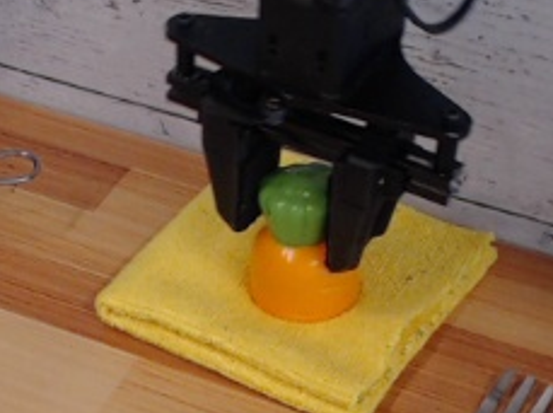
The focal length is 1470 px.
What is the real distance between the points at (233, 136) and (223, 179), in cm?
2.1
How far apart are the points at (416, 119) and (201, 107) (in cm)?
7.1
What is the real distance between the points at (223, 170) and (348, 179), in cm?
4.8
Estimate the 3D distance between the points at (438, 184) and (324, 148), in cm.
3.9
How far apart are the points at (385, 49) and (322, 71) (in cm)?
3.4
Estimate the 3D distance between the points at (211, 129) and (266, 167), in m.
0.04
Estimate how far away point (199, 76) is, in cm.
47.5
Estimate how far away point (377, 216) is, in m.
0.46
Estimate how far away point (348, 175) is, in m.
0.45
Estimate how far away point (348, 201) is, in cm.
45.6
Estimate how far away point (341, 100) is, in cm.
43.7
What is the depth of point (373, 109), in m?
0.43
